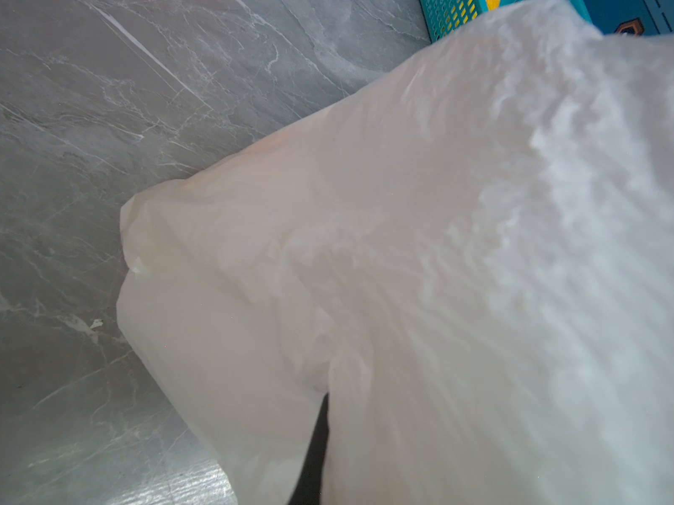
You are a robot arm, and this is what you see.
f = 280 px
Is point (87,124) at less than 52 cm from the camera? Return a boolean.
True
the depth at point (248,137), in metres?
0.296 m.
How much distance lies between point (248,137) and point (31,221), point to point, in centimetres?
18.3 cm.
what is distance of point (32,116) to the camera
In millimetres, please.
232 mm.
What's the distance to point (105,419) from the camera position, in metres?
0.208 m.
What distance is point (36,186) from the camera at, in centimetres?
22.3 cm.
